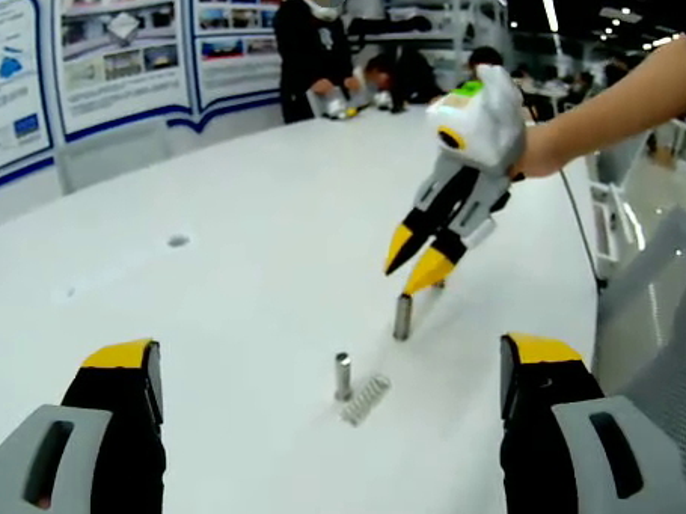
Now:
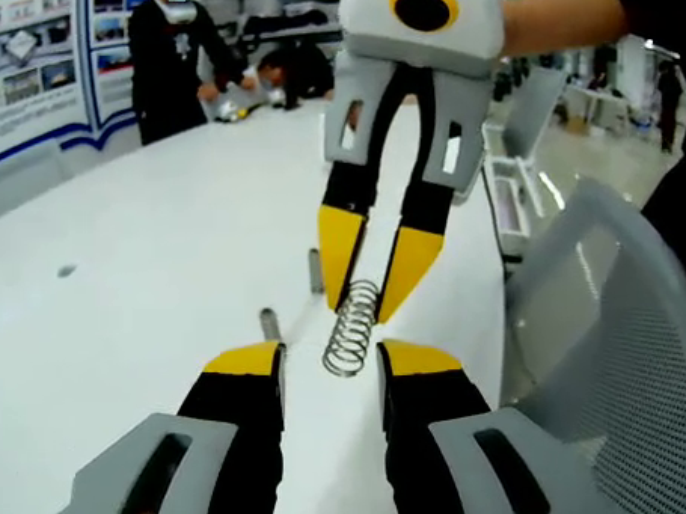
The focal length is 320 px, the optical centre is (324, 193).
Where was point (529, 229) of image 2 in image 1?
[618, 254]
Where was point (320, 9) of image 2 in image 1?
[424, 16]
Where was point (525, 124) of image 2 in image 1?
[620, 151]
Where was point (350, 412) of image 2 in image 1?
[459, 396]
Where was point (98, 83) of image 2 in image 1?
[201, 69]
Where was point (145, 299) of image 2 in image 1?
[265, 276]
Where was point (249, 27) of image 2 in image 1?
[353, 28]
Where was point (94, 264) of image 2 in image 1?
[203, 237]
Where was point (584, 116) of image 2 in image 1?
[671, 148]
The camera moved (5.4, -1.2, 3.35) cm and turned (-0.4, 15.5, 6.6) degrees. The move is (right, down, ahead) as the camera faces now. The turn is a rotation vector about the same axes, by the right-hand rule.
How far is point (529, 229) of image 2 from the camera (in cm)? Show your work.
Match in image 1: (618, 254)
Lens distortion: too large to triangulate
Depth ≈ 56.3 cm
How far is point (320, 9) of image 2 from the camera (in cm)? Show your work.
Match in image 1: (424, 16)
Lens distortion: too large to triangulate
Depth ≈ 220.0 cm
